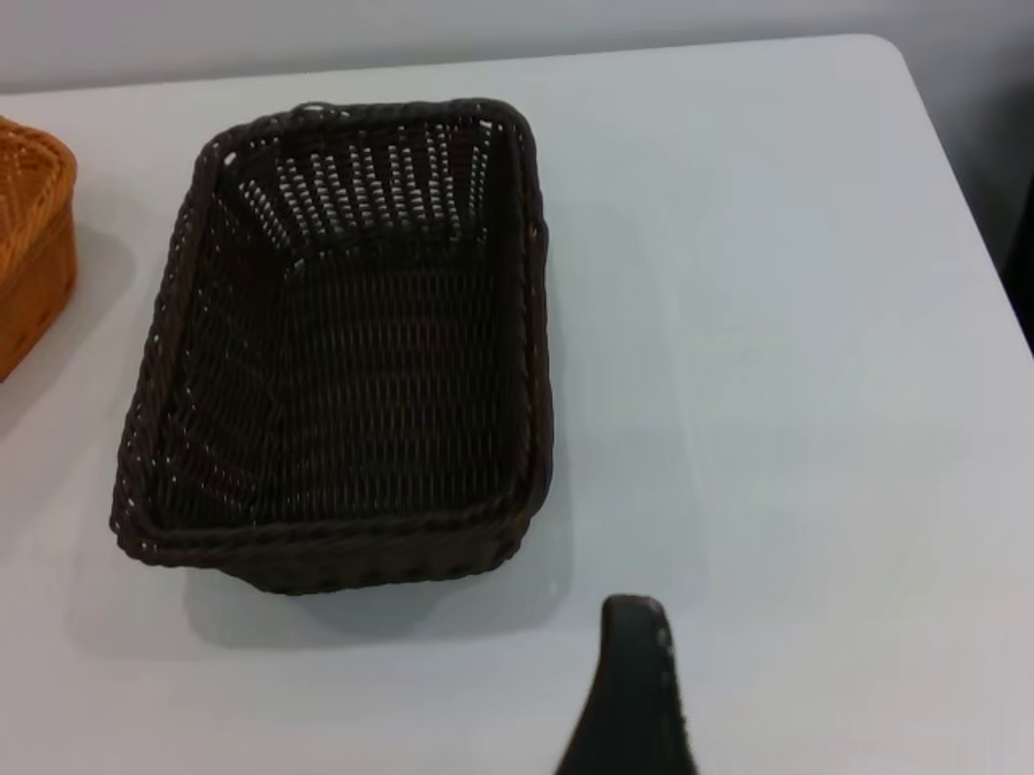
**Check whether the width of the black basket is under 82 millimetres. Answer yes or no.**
no

